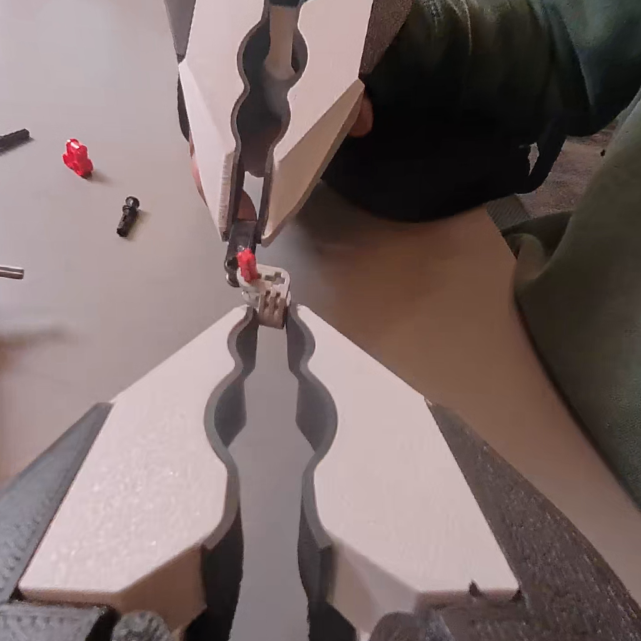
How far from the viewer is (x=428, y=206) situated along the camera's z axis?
32.5 cm

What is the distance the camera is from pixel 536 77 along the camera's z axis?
1.327ft

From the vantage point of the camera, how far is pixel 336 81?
0.578 feet

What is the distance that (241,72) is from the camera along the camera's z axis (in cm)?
17.5

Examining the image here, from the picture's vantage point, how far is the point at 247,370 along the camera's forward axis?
0.415 feet

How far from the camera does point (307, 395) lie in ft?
0.342

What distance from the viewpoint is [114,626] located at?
57 mm

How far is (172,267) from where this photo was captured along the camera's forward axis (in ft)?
0.792

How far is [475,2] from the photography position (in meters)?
0.363
